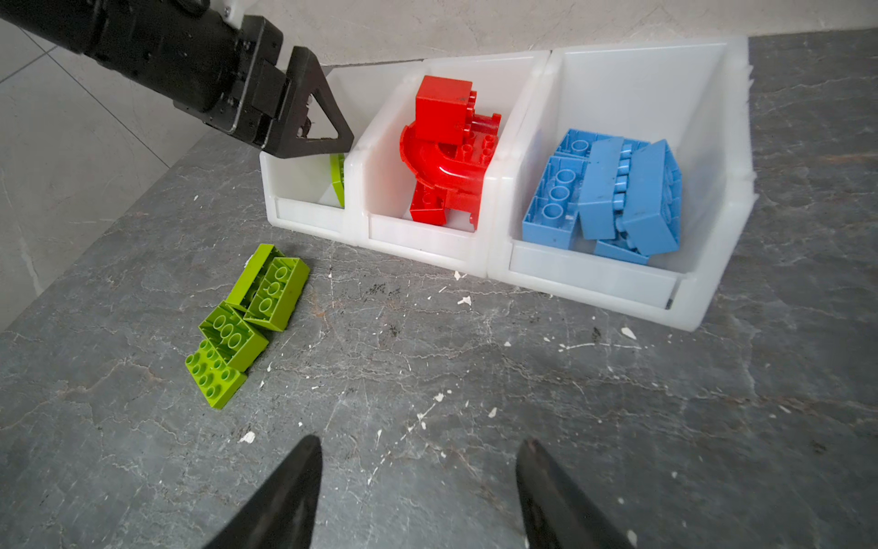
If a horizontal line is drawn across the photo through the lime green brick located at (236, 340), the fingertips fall below it.
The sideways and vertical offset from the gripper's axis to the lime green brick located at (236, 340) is 16.2 cm left and 8.6 cm down.
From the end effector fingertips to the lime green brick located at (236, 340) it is 24.3 cm.
